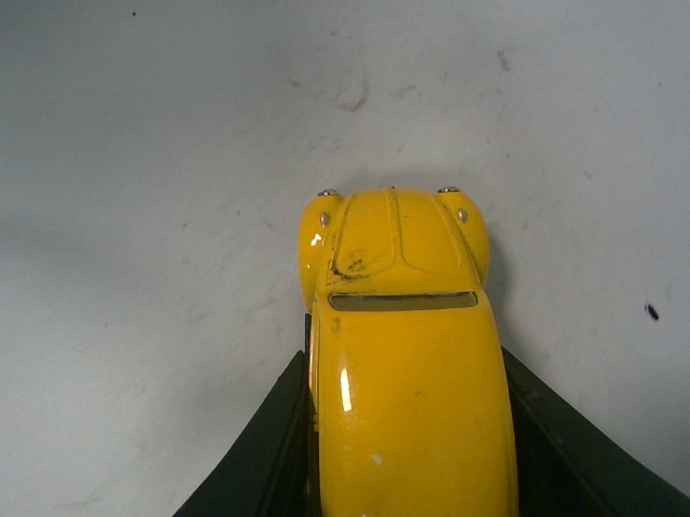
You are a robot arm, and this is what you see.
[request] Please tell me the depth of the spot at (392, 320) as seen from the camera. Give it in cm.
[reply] 8.4 cm
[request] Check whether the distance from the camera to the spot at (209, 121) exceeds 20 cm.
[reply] Nope
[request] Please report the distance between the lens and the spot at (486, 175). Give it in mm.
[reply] 135 mm
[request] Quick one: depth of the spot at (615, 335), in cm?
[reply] 11.6 cm
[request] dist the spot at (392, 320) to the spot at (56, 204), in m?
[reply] 0.113 m
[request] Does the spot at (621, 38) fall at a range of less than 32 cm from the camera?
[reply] Yep
